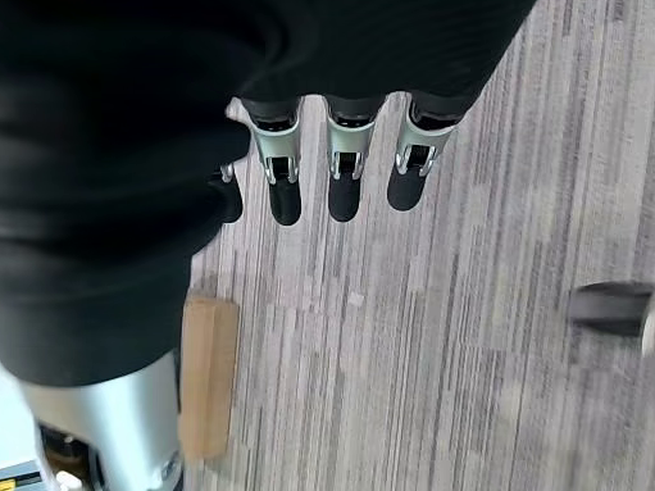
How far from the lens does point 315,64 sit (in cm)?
7.7

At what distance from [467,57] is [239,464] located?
1.079 metres

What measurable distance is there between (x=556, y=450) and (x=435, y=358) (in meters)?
0.178

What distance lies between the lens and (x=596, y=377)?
1.394 ft

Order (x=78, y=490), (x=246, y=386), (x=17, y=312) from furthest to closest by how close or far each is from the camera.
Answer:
(x=246, y=386) > (x=78, y=490) > (x=17, y=312)

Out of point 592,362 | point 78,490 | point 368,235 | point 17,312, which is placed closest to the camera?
point 17,312

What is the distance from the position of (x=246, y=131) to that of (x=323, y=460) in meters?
0.787

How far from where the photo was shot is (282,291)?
2.759 ft

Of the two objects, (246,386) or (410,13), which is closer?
(410,13)

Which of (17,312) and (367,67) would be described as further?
(367,67)

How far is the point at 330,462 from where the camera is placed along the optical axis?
715mm

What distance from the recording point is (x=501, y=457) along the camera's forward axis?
1.618ft

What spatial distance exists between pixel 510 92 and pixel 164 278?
1.778 feet

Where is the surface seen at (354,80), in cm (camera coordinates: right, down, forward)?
(0.5, -3.2, 8.4)

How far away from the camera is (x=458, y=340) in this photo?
21.23 inches

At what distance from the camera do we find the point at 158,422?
76 millimetres

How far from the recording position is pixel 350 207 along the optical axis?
0.199 metres

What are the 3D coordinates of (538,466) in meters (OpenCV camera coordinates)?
(0.254, 0.264, 0.463)

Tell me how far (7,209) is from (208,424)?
3.481ft

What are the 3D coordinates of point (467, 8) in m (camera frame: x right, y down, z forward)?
(0.023, -0.039, 0.071)

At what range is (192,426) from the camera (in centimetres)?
94.8

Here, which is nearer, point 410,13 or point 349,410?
point 410,13

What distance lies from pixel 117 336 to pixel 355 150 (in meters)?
0.114
